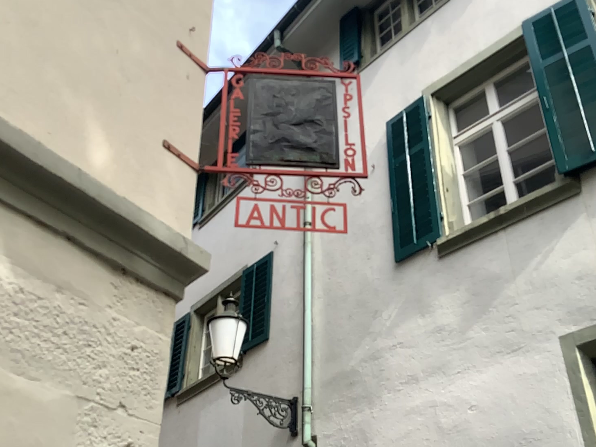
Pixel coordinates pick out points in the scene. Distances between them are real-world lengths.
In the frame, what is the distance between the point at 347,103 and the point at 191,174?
762 mm

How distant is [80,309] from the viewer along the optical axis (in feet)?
6.41

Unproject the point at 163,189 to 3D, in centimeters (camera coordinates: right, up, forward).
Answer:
(-50, 13, 244)

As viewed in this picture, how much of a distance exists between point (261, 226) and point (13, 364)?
1097 mm

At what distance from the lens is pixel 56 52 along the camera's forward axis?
7.20 ft

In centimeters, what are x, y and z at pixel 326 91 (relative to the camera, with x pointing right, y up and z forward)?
(12, 58, 288)

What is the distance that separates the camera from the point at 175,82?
8.99ft

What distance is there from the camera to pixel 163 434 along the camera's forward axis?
7.13ft

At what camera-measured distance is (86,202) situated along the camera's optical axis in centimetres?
202

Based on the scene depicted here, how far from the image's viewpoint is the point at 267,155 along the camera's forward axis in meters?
2.71

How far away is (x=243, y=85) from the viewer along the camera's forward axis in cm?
292

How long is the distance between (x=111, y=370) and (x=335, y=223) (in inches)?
41.4

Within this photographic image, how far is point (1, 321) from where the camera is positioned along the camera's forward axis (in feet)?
5.65

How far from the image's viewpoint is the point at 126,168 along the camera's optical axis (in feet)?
7.54

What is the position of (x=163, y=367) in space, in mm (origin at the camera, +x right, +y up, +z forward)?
(-447, -479, 2181)
